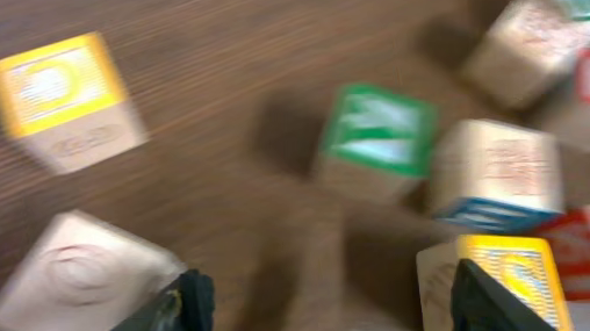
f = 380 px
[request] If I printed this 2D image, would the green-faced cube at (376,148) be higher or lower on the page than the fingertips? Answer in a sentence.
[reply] In the 2D image, the green-faced cube at (376,148) appears higher than the fingertips.
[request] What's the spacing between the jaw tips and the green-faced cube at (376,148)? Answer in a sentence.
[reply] The distance from the fingertips to the green-faced cube at (376,148) is 5.0 cm.
